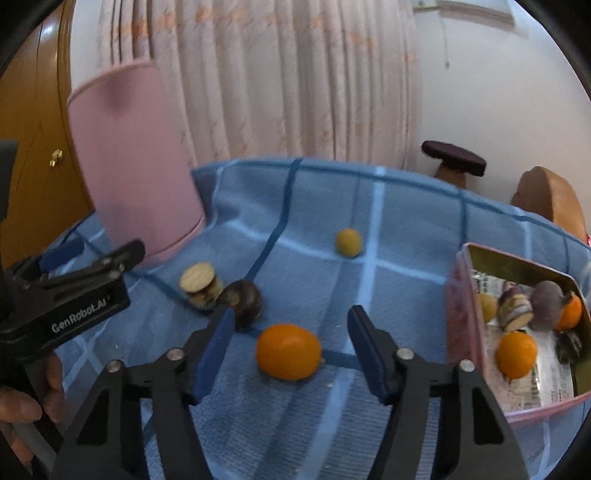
The distance of the yellow fruit @ (347, 240) from the cloth @ (261, 427) is about 0.17 meters.
The span of the yellow fruit @ (347, 240) from edge to edge is 0.03 meters.
Weighing the pink tin box @ (462, 305) against the yellow fruit @ (347, 240) for camera distance, the nearer is the pink tin box.
In this image, the depth of the cloth @ (261, 427) is roughly 0.11 meters.
